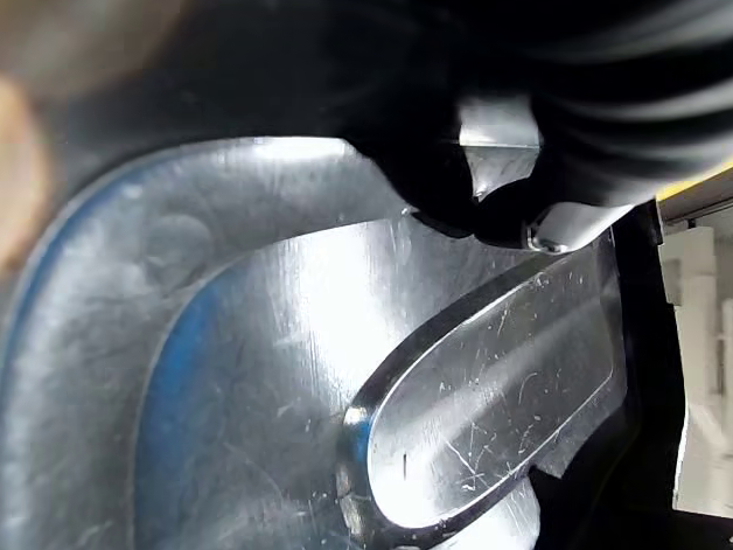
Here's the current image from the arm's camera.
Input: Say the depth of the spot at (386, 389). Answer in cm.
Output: Estimated at 9.9cm.
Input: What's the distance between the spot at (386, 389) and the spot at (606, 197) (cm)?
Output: Just about 7.0cm.
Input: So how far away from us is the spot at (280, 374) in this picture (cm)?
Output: It's 8.4cm away.
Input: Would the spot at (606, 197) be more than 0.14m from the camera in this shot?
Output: Nope.
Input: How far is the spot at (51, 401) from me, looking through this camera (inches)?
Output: Maybe 2.3in.
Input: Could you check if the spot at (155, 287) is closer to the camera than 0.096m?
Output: Yep.
